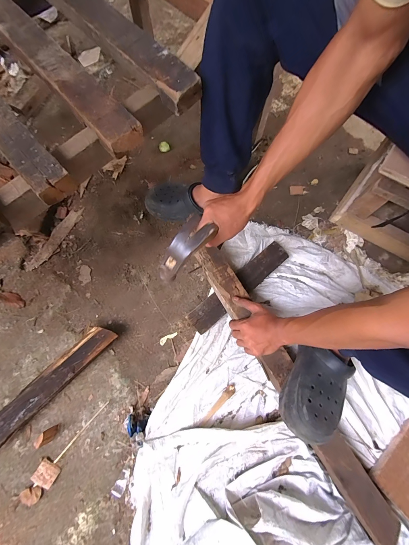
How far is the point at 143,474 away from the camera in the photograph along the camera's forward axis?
52.4 centimetres

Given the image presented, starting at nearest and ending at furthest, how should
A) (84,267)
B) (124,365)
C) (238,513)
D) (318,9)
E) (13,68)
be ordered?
(318,9) → (238,513) → (124,365) → (84,267) → (13,68)

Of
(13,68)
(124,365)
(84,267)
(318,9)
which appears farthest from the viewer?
(13,68)

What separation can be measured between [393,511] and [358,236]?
62.1 cm

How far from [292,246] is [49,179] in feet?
1.917

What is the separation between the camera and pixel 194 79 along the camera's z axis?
1.471ft

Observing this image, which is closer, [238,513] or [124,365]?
[238,513]

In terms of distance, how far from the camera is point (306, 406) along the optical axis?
0.454m

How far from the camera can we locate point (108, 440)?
0.573 metres

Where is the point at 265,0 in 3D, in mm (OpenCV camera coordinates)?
(84, -378, 346)

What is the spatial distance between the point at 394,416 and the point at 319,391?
0.240 m

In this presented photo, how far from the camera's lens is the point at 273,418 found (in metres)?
0.561

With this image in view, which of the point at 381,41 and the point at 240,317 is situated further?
the point at 240,317

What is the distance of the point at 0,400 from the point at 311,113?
33.94 inches

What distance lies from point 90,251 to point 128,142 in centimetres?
38.2

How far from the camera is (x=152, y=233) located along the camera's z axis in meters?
0.739

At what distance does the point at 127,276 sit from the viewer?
69.0cm

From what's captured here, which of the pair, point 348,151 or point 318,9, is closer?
point 318,9

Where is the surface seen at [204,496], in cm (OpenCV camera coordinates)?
(0.0, 46.1, 51.5)

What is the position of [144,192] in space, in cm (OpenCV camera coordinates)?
(-18.9, -25.0, 78.4)

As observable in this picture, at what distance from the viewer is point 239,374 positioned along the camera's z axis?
0.590 metres

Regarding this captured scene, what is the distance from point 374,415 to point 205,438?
38.2 cm

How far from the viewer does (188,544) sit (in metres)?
0.482
